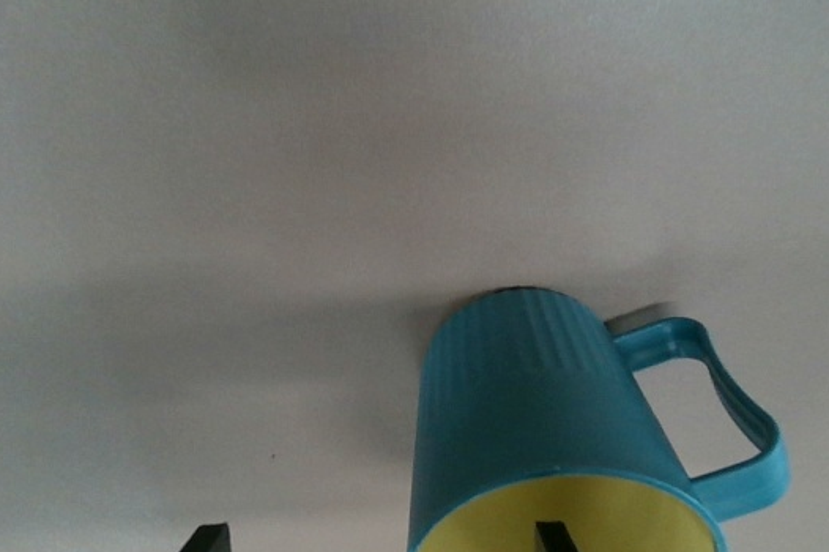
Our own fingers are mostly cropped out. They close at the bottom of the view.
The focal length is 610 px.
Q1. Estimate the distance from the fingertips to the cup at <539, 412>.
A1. 5.5cm

